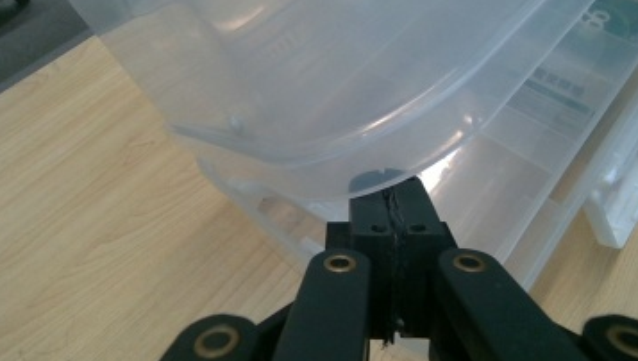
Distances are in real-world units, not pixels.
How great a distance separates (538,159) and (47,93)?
1.530 ft

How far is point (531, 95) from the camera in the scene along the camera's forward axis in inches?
12.33

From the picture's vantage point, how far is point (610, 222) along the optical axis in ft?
0.709

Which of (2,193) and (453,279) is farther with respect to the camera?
(2,193)

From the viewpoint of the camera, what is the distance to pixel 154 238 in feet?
1.023

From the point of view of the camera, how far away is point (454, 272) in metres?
0.070

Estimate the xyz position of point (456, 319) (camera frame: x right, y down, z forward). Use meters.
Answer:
(0.023, 0.023, 0.064)

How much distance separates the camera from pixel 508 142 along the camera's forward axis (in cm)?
30.0

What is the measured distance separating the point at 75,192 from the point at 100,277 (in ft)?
0.287

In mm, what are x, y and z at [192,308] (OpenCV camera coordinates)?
(-90, 91, 281)

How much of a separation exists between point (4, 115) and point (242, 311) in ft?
1.062

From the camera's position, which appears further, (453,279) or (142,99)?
(142,99)

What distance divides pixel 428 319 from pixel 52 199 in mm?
359

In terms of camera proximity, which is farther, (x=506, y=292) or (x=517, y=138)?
(x=517, y=138)

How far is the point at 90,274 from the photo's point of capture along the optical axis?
0.302 meters

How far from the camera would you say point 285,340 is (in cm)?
5.6

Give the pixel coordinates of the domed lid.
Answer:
(320, 63)

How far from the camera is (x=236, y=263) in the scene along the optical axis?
29.4 cm
